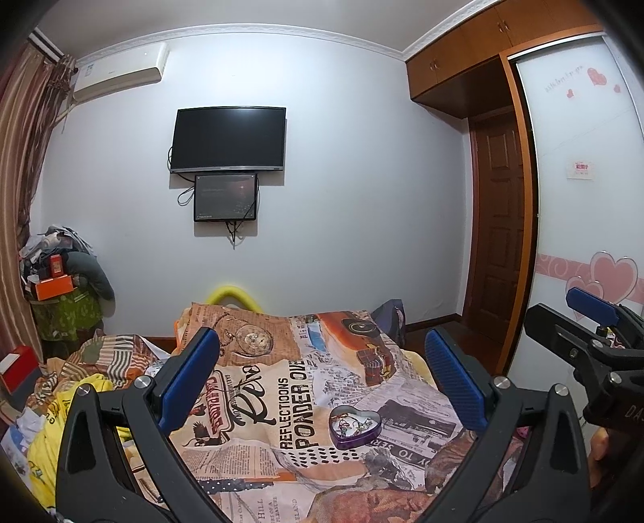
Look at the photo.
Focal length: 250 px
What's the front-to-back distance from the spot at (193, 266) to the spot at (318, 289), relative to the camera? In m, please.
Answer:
0.28 meters
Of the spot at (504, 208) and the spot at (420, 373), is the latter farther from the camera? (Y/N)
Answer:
N
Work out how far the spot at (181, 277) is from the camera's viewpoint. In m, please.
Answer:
1.45 meters
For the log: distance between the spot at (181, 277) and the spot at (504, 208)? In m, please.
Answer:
2.53 meters
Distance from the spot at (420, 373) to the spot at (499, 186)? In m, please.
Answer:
1.84 meters
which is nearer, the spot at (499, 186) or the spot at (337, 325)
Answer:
the spot at (337, 325)
